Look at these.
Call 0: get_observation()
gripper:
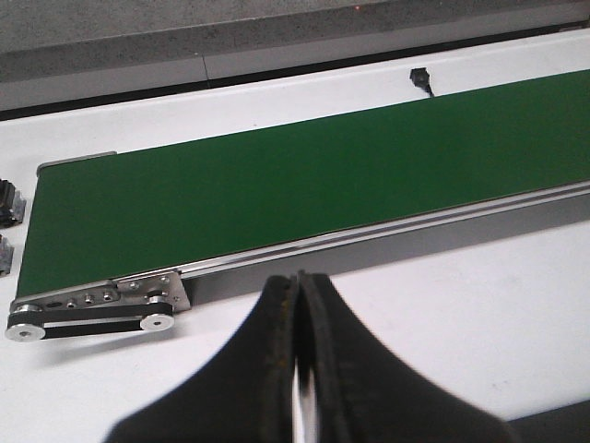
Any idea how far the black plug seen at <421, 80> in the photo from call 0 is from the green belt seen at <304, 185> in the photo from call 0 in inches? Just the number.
11.5

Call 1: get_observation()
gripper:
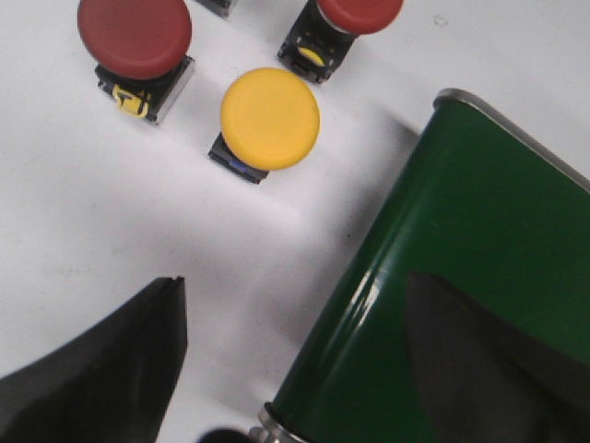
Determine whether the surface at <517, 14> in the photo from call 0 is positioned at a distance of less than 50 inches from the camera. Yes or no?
Yes

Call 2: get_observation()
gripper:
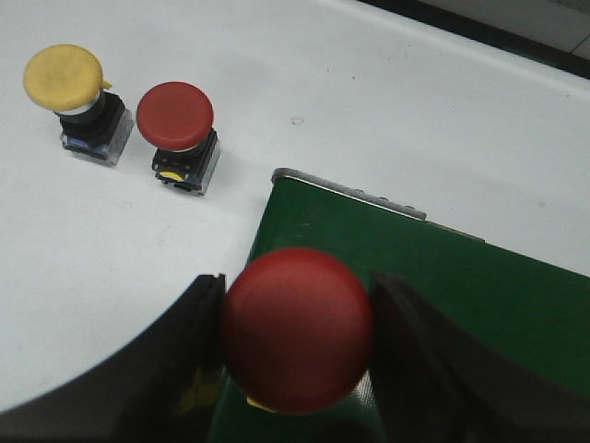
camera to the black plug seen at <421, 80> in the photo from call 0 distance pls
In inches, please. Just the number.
24.4

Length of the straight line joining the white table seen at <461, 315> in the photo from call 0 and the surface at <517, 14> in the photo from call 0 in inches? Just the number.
18.8

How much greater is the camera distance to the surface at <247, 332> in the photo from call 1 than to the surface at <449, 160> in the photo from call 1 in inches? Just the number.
2.0

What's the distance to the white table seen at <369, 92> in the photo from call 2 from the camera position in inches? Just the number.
13.0

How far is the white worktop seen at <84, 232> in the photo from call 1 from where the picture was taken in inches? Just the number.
8.8

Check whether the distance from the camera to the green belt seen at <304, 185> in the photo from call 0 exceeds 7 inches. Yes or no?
Yes

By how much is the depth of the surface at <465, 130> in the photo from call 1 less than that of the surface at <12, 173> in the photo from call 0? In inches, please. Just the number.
13.9

